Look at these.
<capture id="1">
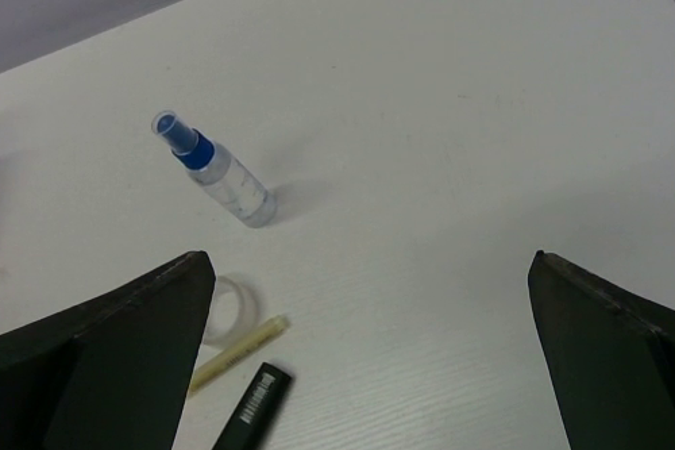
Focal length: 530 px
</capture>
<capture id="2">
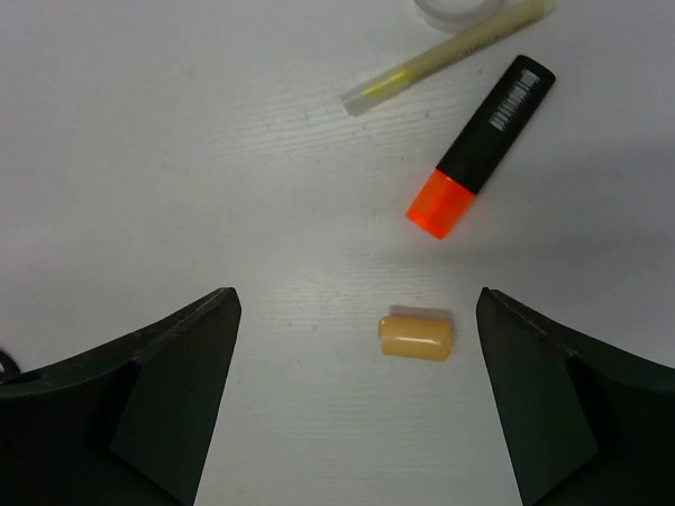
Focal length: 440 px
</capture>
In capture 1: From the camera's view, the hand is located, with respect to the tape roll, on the right.
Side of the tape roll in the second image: right.
